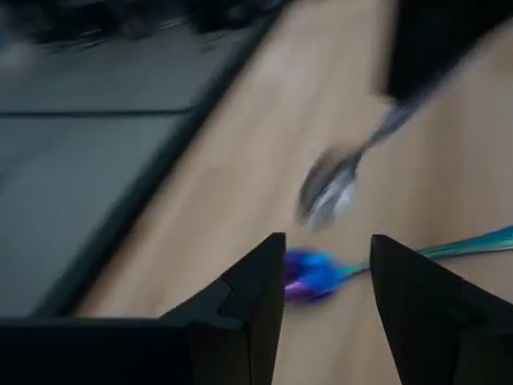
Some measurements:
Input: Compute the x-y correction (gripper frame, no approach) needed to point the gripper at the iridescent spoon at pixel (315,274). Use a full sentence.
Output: Aligning the claw with the iridescent spoon at pixel (315,274) in the gripper's own frame takes 0.2 cm left and 7.5 cm down.
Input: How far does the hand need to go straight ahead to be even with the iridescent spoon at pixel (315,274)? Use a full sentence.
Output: The forward offset of the iridescent spoon at pixel (315,274) from the gripper's fingertips along the tool axis is 10.4 cm.
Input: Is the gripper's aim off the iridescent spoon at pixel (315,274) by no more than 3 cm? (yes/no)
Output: No
